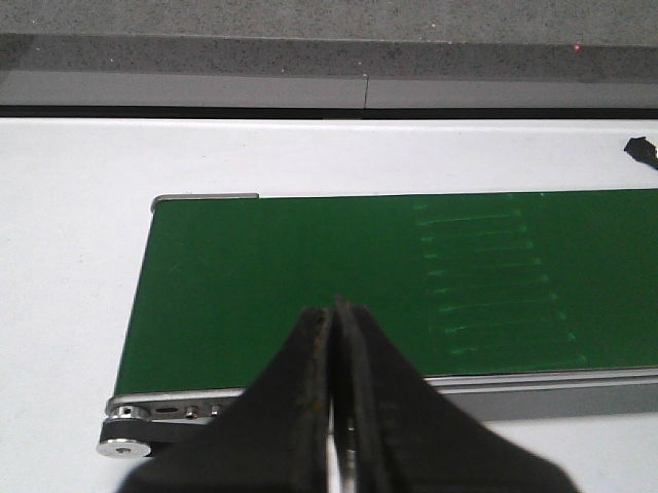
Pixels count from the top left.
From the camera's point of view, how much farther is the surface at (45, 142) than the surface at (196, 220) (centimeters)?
about 15.3 cm
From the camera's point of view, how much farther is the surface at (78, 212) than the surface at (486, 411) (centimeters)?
about 11.4 cm
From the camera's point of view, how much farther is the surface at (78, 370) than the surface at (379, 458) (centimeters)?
about 29.7 cm
